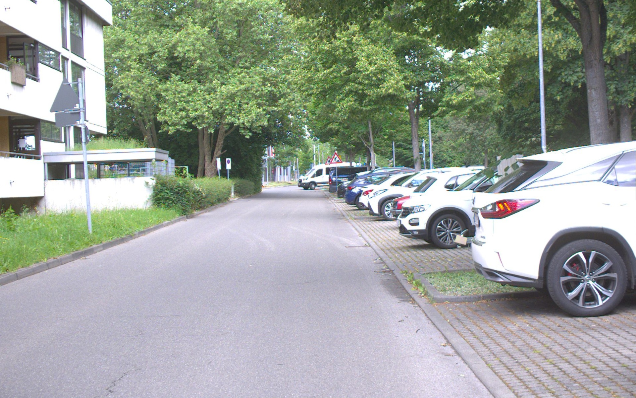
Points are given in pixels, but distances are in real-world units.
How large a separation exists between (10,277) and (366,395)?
31.1ft

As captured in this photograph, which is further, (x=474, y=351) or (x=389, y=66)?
(x=389, y=66)

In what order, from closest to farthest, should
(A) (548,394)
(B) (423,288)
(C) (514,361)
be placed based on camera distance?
(A) (548,394)
(C) (514,361)
(B) (423,288)

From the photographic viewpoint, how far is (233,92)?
69.7 m

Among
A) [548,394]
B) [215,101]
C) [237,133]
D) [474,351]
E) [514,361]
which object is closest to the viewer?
[548,394]

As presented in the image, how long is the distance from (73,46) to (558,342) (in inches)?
1433

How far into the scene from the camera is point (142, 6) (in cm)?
7096

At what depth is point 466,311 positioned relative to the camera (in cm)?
1256

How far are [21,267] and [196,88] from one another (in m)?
53.6

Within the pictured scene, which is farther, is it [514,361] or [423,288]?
[423,288]

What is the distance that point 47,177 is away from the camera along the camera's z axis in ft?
129

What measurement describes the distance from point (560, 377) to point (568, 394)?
0.55m

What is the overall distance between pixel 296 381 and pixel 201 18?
6333 cm

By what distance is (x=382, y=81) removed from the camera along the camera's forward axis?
1401 inches

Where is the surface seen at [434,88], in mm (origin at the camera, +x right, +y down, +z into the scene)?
(3893, -3449, 37155)

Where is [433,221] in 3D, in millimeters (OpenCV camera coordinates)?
(2205, 490, 21285)

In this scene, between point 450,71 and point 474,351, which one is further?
point 450,71

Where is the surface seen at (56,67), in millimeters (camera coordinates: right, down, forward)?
(-9399, -4596, 41088)

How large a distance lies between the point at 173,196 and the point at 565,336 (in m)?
30.9

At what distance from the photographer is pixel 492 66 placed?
36.4 metres

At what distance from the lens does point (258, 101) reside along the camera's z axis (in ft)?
232

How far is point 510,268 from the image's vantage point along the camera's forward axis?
1112 cm

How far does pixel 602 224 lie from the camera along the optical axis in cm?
1088
